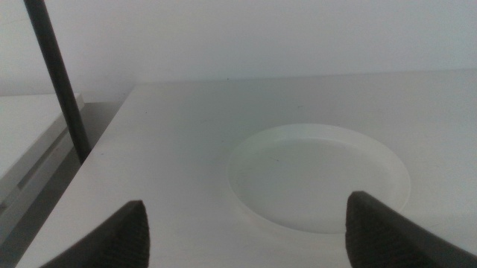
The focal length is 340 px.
Which way is the white bowl located at x=317, y=175 from the fingertips, left or right, and how far?
(a) right: 8.5 centimeters (b) left: 8.5 centimeters
Answer: a
On which side, left or right, of the fingers is the thin dark pole located at x=55, y=74?
(a) right (b) left
Answer: b
In the approach direction, what's the distance between the fingertips and the white bowl located at x=317, y=175?
(a) 23.7 centimeters (b) 104.1 centimeters (c) 218.0 centimeters (d) 49.7 centimeters
Answer: a
Question for the scene: gripper goes 50 centimeters ahead in its facing direction — is the thin dark pole located at x=55, y=74 still beyond it?
(a) No (b) Yes
Answer: a
